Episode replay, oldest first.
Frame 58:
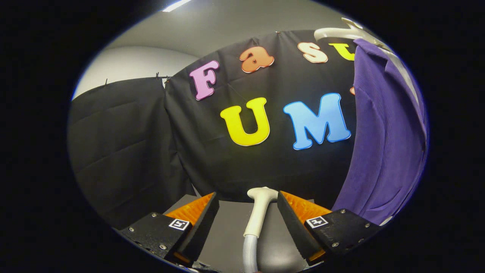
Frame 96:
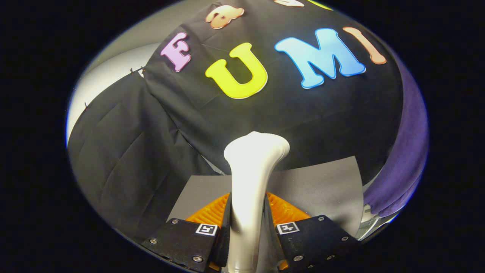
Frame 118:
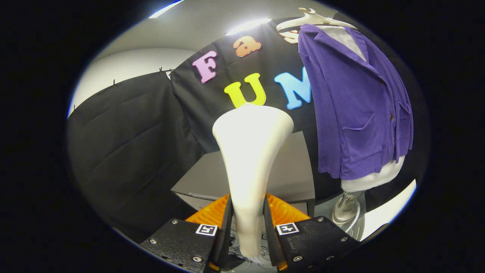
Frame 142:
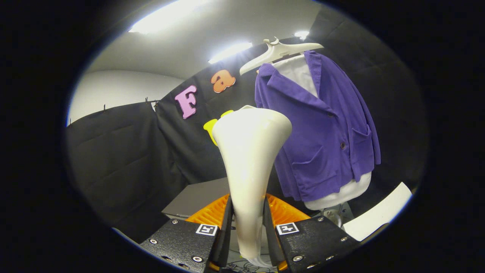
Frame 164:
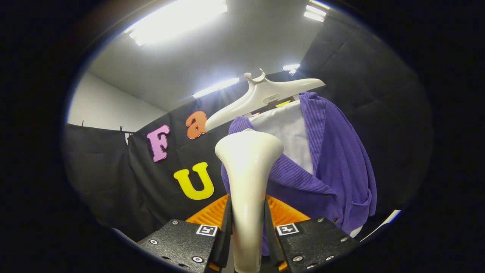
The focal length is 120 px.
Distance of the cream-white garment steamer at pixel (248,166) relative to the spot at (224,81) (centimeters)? 280.7 centimetres
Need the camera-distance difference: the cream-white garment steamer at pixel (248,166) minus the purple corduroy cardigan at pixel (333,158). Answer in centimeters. -10.4 centimetres
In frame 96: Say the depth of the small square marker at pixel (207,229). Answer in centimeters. 6.1 centimetres
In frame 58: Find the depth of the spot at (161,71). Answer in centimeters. 109.4 centimetres
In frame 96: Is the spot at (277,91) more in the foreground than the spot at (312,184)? no
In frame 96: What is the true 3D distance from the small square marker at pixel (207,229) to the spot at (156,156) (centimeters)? 86.6 centimetres
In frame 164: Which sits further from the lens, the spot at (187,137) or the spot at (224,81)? the spot at (224,81)
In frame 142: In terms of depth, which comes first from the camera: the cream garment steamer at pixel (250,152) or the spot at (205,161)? the cream garment steamer at pixel (250,152)
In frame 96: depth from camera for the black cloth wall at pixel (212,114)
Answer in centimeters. 74.4 centimetres
